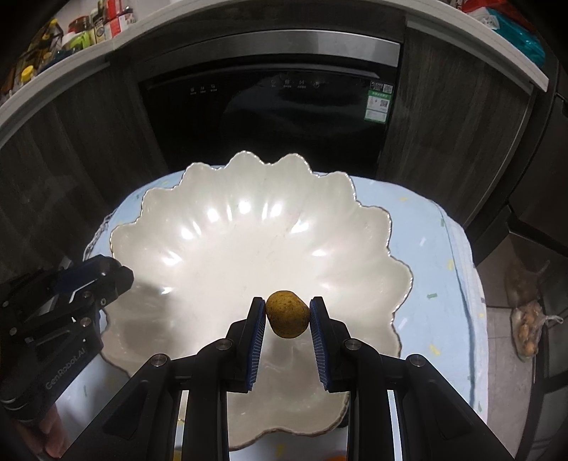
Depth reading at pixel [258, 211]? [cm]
25.8 cm or so.

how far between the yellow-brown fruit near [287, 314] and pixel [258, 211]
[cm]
They're about 16.9 cm apart.

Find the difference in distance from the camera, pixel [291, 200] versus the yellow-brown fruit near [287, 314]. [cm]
About 13.8 cm.

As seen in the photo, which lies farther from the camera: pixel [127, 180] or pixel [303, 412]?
It's pixel [127, 180].

